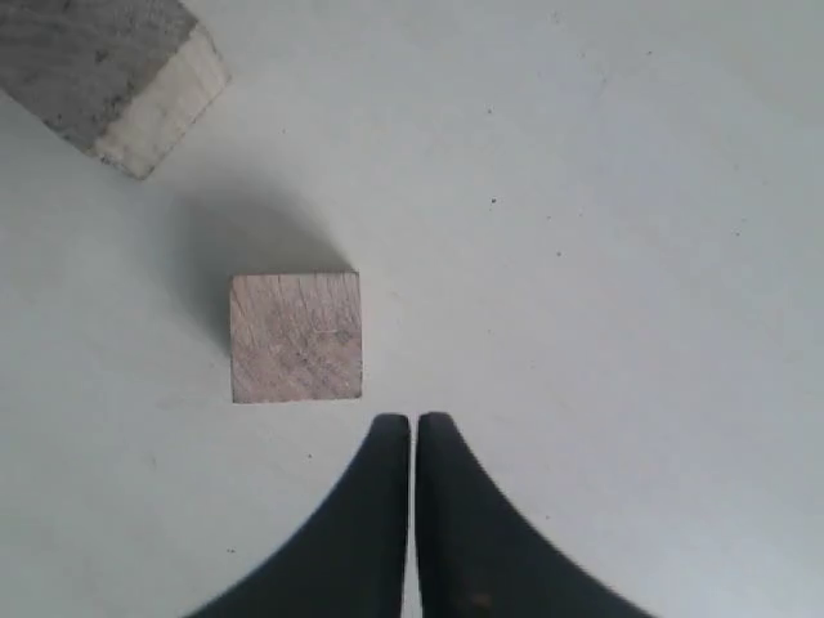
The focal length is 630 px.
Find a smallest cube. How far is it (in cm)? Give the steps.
Location: (298, 335)
Edge pixels: (230, 339), (360, 335)
Size in the image = √((360 - 230)² + (339 - 335)²) = 130 px
Real size ≈ 3.7 cm
Depth = focal length × real size / size in the image = 630 × 3.7 / 130 = 17.9 cm
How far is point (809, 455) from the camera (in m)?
0.253
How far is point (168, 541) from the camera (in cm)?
22.7
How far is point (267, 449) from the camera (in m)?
0.229
